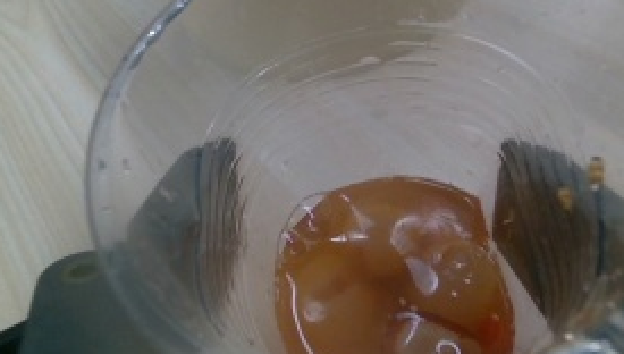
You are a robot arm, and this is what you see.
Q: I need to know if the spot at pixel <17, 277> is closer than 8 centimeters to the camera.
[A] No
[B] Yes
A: [A]
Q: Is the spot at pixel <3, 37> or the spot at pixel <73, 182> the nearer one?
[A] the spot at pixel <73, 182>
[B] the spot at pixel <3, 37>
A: [A]
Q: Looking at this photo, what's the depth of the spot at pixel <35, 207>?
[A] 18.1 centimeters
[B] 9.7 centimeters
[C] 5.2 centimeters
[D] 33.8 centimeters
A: [A]
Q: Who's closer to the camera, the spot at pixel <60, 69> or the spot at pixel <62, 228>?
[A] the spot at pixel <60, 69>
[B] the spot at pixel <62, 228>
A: [B]
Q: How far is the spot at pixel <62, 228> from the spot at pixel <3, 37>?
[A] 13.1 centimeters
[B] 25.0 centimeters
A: [A]
